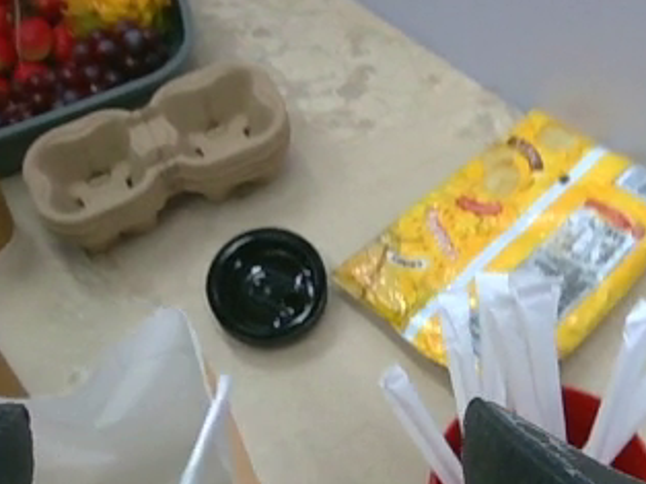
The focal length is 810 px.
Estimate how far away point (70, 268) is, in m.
0.682
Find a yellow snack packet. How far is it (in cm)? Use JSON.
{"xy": [554, 204], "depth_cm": 60.1}
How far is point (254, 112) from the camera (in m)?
0.670
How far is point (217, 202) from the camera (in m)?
0.696
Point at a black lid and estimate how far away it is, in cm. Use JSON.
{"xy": [266, 287], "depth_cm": 61.5}
